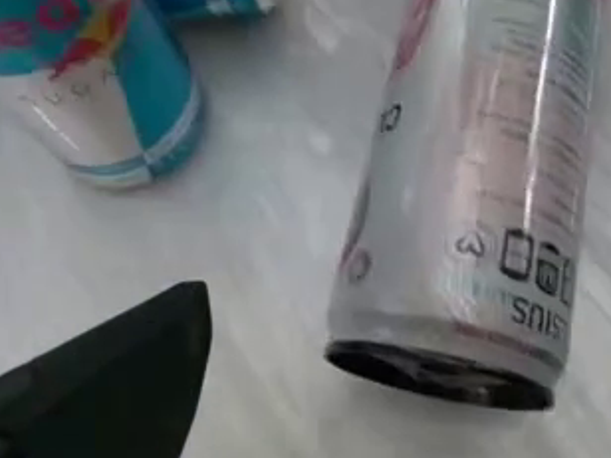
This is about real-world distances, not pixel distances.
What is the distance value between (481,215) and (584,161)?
0.118ft

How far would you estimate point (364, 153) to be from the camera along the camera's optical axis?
0.210 meters

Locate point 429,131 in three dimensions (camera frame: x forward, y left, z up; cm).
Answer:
(14.7, -2.9, 2.3)

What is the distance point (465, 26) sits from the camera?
15.3 cm

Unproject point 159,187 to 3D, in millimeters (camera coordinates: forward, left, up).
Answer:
(220, 47, 14)

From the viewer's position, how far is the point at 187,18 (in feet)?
0.748

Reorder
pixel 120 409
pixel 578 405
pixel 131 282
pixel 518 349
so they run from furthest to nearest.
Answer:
pixel 131 282 > pixel 578 405 > pixel 518 349 > pixel 120 409

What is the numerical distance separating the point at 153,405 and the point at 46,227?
0.153m

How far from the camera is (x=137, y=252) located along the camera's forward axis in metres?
0.213

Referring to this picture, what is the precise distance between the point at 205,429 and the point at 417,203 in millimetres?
94

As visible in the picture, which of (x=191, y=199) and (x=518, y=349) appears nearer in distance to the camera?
(x=518, y=349)

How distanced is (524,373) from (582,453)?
0.182ft

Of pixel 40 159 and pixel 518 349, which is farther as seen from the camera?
pixel 40 159

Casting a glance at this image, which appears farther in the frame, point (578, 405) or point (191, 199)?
point (191, 199)

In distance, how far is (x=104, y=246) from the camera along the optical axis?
21.6 cm

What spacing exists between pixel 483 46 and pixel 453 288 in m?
0.061

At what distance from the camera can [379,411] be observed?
7.11 inches

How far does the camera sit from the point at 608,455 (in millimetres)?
164

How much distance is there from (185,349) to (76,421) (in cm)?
2.7

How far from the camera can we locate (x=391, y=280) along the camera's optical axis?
13.6cm

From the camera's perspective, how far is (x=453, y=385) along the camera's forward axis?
0.460ft

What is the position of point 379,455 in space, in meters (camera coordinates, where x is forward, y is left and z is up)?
(0.176, -0.021, -0.061)

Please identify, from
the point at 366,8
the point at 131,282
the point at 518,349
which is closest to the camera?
the point at 518,349
